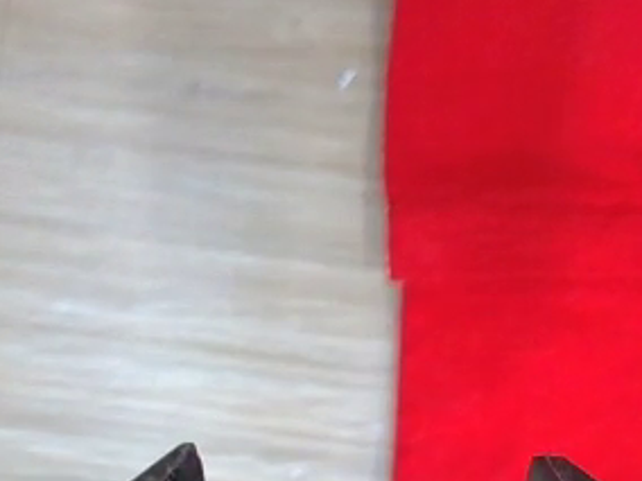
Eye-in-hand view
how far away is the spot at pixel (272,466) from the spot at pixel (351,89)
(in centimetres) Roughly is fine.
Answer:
13 cm.
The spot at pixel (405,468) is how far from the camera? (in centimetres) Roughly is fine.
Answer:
29 cm.
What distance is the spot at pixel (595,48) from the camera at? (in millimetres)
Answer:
261 mm.
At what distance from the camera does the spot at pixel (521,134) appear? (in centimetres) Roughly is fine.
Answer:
27 cm.
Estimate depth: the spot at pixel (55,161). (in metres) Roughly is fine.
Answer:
0.29 m.
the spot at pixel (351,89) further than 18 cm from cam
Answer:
Yes.
